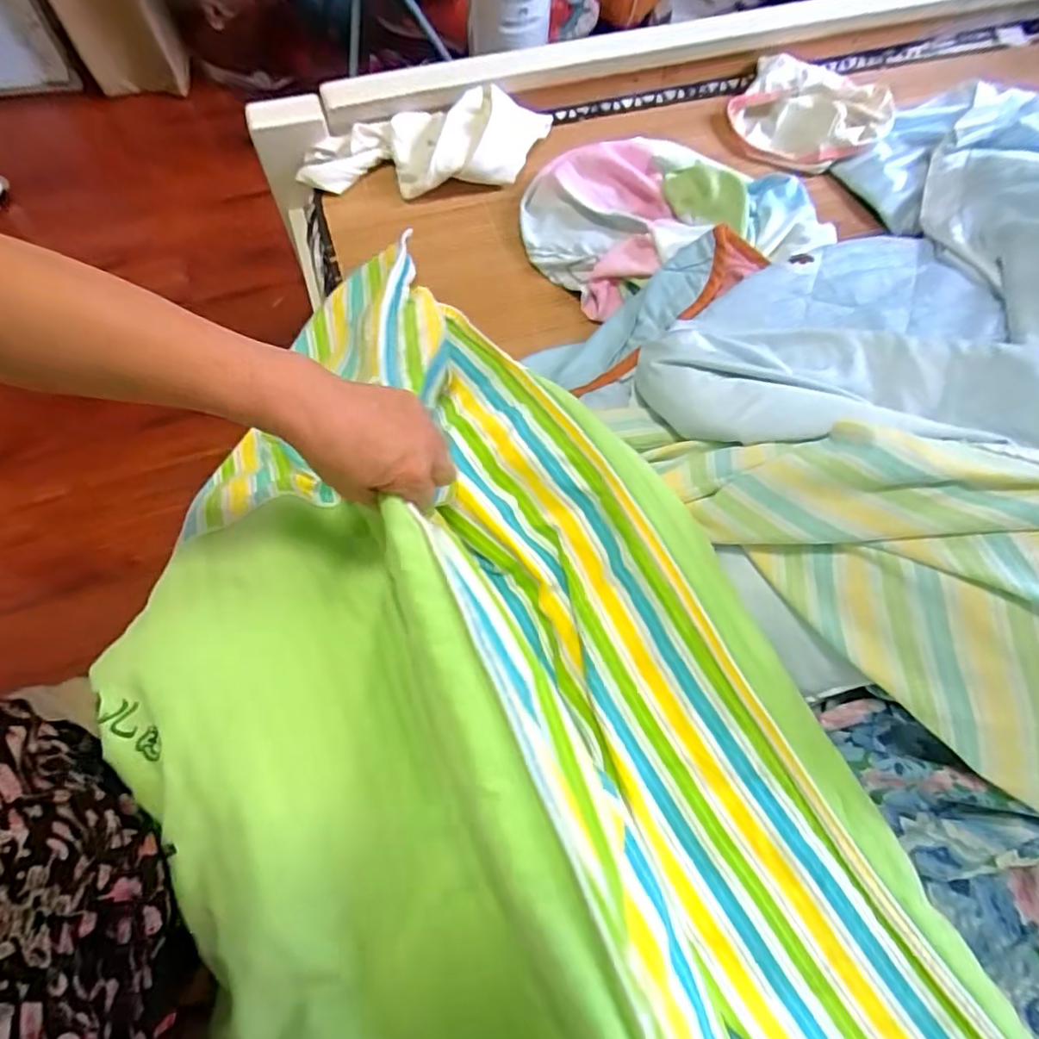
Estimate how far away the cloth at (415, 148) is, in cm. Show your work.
Opposite edges: (300, 167), (550, 129)
Physical size ≈ 33.1 cm
Apparent size = sqrt((550 - 300)^2 + (167 - 129)^2) = 253 px
Focal length ≈ 590 px
Distance = focal length * physical size / apparent size = 590 * 33.1 / 253 = 77.2 cm
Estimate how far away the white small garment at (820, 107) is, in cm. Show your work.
Opposite edges: (732, 97), (874, 144)
Physical size ≈ 21.0 cm
Apparent size = sqrt((874 - 732)^2 + (144 - 97)^2) = 150 px
Distance = focal length * physical size / apparent size = 590 * 21.0 / 150 = 82.6 cm
